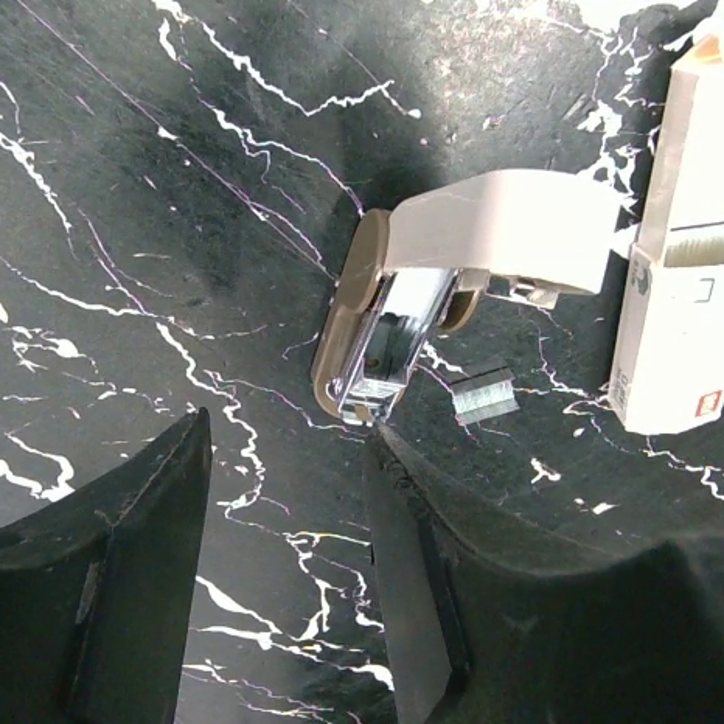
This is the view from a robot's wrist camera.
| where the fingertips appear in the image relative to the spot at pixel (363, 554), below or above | Above |
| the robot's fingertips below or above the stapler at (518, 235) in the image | Below |
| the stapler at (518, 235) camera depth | 88 mm |
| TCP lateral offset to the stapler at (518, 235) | Right by 35 mm |
